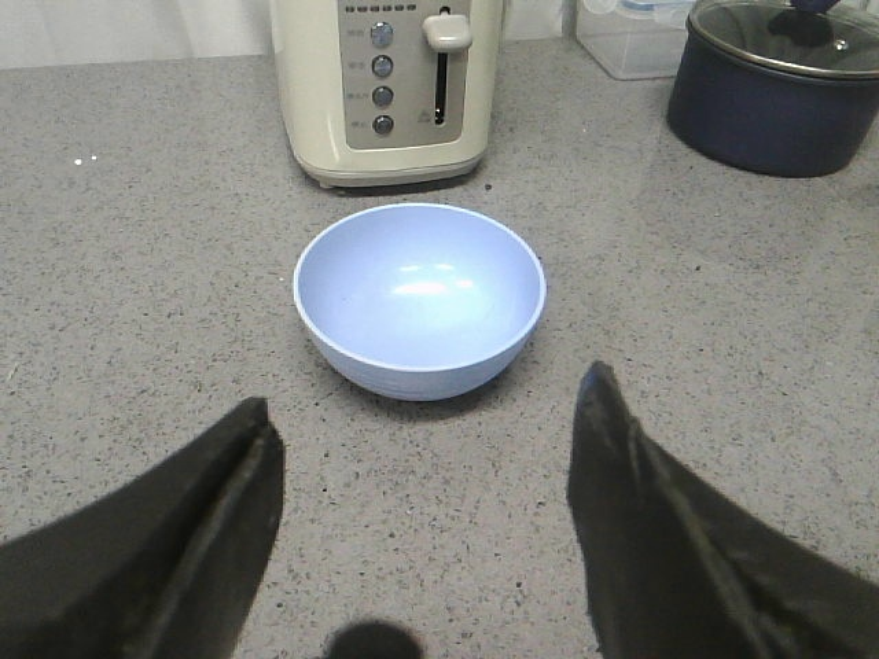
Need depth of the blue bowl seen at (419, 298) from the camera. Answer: Close to 40.8 cm.
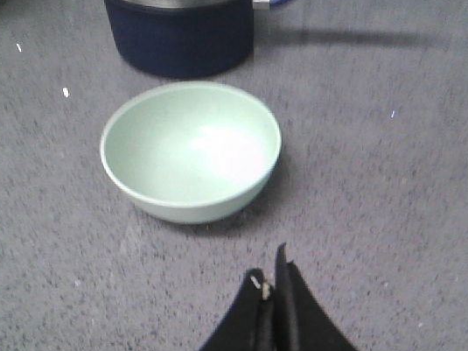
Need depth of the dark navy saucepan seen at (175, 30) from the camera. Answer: Close to 40.9 cm.
